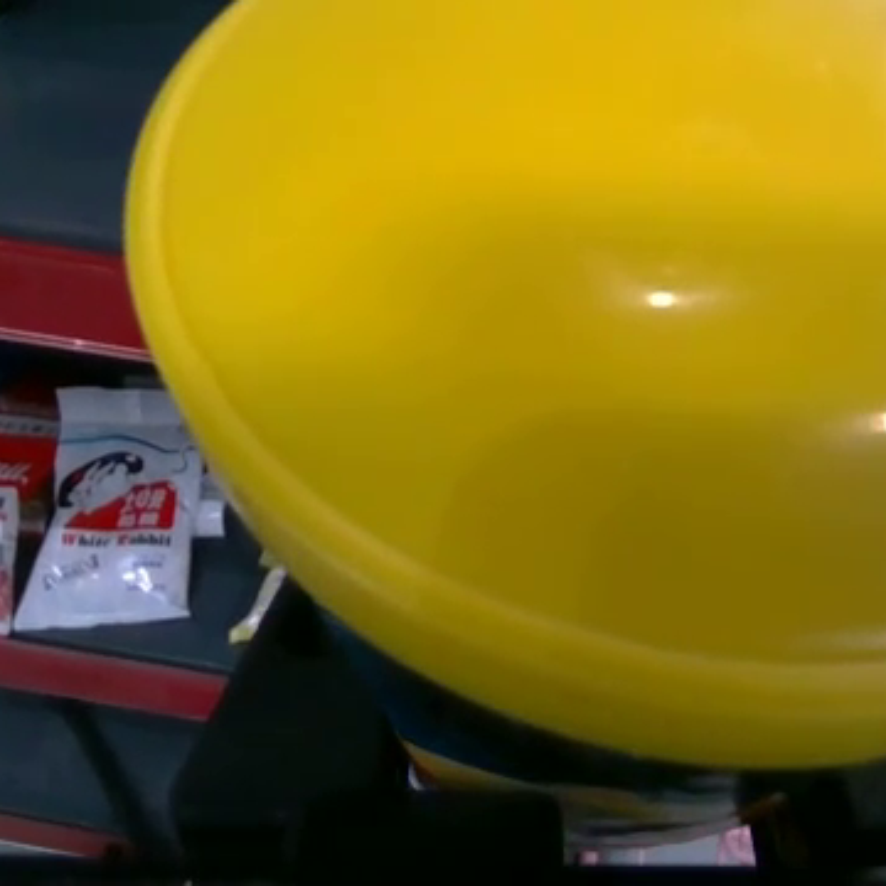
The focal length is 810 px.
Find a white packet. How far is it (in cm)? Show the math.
Pixel: (109, 577)
Endpoints: (101, 624), (123, 389)
Size in the image = sqrt((123 - 101)^2 + (624 - 389)^2) = 236 px
Physical size: about 20.9 cm
Distance = focal length * physical size / size in the image = 810 * 20.9 / 236 = 71.7 cm
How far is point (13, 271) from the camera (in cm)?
31.5
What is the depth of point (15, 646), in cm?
64.2
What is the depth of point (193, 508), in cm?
67.9
